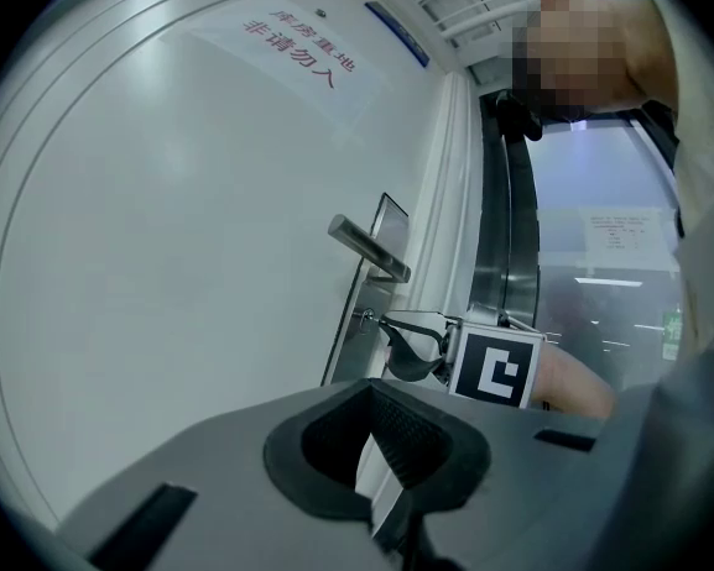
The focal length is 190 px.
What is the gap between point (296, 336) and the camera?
0.711 ft

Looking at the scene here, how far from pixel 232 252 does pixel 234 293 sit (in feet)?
0.137

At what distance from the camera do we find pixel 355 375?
265 mm

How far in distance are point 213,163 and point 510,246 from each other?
0.811m

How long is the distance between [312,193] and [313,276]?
4.16 inches

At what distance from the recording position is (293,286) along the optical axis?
0.702 feet

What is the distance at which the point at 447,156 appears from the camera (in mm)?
379

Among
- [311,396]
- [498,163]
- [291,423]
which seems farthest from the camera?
[498,163]

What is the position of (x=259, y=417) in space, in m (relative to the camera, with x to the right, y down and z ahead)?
(-0.042, 0.055, 0.064)

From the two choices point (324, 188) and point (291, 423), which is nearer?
point (291, 423)

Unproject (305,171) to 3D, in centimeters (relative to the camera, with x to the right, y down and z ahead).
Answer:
(-6.6, -14.5, 21.3)

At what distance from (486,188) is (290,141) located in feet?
2.459

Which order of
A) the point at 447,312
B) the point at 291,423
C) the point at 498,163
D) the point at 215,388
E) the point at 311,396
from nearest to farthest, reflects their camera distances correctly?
the point at 291,423 → the point at 311,396 → the point at 215,388 → the point at 447,312 → the point at 498,163

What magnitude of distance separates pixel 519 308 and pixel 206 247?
2.454ft

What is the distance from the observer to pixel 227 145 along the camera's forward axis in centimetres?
15.3

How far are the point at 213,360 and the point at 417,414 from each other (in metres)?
0.198

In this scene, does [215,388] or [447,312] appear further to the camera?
[447,312]

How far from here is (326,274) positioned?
0.787 feet

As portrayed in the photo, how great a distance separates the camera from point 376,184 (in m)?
0.287

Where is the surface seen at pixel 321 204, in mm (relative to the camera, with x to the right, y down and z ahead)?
(-47, -105, 230)

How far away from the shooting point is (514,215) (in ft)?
1.875

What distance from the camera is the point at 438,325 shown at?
0.634ft

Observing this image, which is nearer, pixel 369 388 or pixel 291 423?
pixel 291 423
